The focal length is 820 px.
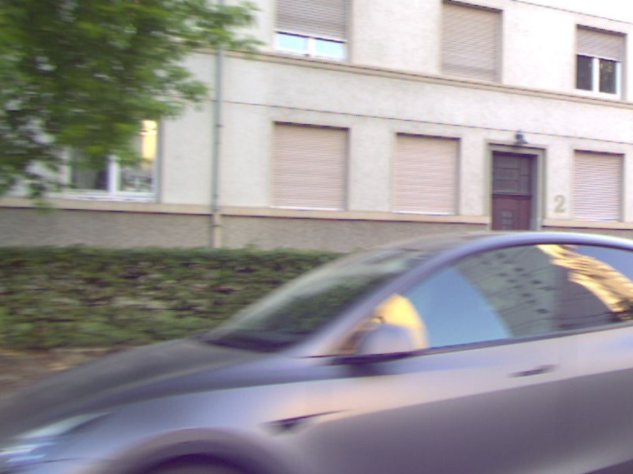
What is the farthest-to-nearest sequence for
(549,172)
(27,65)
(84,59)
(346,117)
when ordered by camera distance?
(549,172) > (346,117) > (27,65) > (84,59)

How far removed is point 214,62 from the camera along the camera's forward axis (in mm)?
16658

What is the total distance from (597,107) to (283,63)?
7.94 meters

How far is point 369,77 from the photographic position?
17.8 m

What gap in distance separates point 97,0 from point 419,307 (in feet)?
15.7

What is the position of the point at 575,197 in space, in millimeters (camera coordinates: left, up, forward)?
(-6379, 956, 19641)

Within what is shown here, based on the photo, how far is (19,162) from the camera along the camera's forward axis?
10.2m

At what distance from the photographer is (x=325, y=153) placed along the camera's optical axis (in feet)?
57.9

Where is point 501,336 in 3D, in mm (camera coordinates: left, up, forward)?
(-848, -448, 3711)

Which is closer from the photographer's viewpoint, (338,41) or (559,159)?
(338,41)

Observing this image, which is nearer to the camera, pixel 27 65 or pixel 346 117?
pixel 27 65

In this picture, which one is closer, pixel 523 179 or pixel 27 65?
pixel 27 65

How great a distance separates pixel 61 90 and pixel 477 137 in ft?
35.5

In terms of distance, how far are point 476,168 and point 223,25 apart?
10.7 meters

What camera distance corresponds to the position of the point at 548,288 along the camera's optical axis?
384 centimetres

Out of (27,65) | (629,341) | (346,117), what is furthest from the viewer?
(346,117)

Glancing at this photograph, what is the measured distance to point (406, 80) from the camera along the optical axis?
18.0 metres

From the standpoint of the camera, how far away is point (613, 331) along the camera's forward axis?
3871 mm

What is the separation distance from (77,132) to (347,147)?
29.4 ft

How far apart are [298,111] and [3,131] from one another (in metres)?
8.39

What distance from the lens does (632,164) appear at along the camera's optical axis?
20.0m

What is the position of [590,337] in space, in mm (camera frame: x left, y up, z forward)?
(-1327, -480, 3845)

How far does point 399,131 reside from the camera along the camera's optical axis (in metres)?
18.2
